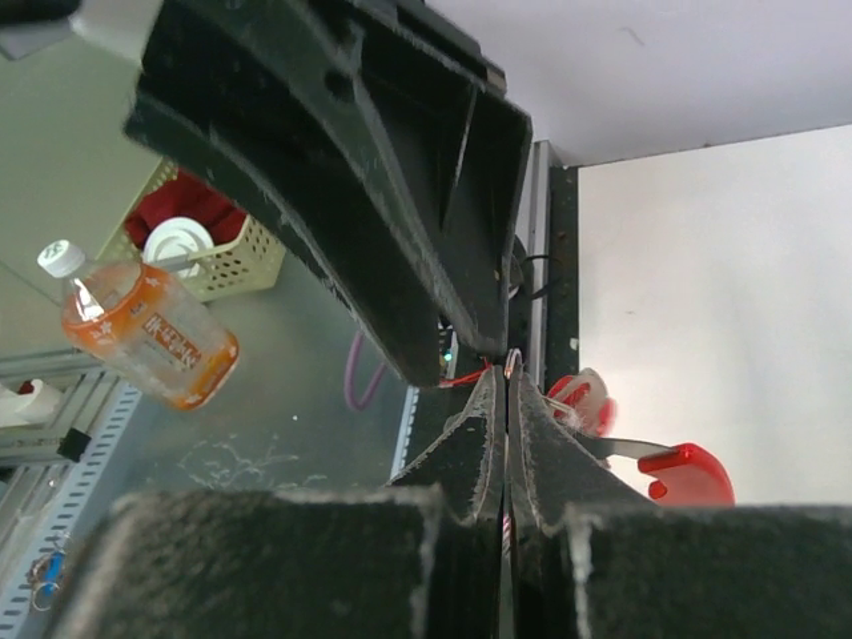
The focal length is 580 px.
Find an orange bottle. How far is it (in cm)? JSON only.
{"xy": [137, 322], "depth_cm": 52.0}
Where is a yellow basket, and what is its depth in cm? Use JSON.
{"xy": [240, 265], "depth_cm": 66.6}
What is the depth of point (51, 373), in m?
0.70
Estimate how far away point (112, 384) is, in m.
0.67
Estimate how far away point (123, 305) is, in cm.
50.9
